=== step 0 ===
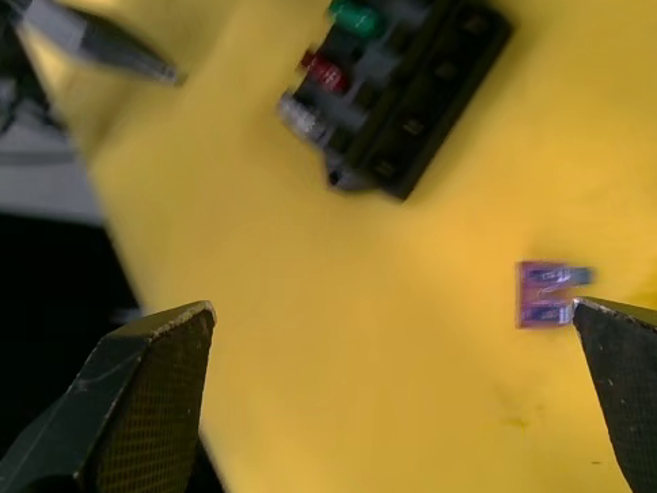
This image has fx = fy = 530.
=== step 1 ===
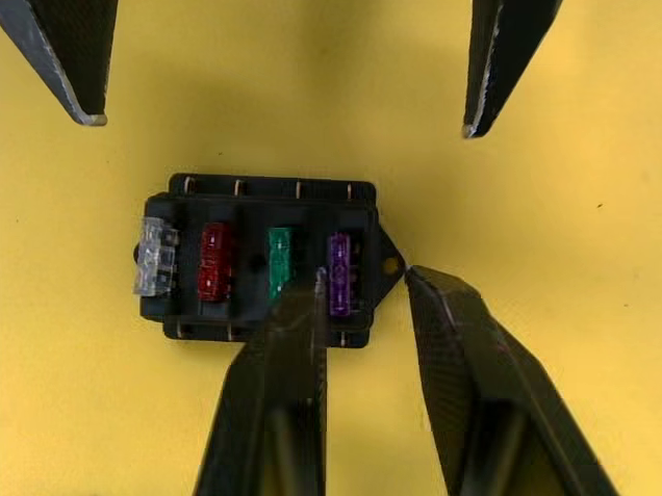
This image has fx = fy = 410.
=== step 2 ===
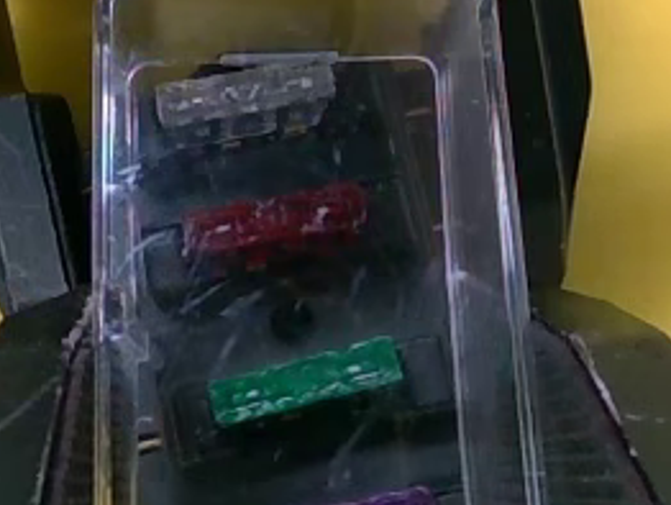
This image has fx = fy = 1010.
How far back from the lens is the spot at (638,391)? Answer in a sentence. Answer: Its depth is about 7.7 cm.
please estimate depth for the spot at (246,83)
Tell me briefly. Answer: 10.1 cm or so.
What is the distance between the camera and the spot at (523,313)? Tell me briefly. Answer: 9.6 cm.
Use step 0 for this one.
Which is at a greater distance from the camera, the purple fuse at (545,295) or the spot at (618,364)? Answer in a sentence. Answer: The purple fuse at (545,295) is further.
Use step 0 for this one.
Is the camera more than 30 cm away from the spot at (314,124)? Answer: no
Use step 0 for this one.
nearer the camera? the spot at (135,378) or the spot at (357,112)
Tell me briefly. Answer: the spot at (135,378)
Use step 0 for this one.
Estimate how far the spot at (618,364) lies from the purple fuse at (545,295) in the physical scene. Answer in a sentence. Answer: I get 5.8 cm.
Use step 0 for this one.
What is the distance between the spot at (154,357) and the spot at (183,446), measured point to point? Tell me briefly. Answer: About 1.9 cm apart.
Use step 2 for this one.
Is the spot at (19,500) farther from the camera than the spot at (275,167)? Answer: no
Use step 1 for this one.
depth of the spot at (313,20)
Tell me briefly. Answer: 13.1 cm.
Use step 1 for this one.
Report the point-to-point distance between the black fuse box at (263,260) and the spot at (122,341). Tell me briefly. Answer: Around 5.4 cm, point to point.
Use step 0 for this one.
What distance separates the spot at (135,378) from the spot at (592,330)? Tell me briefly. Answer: Somewhere around 7.5 cm.
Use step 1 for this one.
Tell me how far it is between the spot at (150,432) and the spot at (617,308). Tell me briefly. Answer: About 15.0 cm, straight-line.
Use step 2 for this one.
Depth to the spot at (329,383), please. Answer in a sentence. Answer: I'd say 9.5 cm.
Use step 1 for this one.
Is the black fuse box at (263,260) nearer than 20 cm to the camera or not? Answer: yes
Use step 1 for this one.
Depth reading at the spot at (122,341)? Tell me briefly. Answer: Around 12.8 cm.
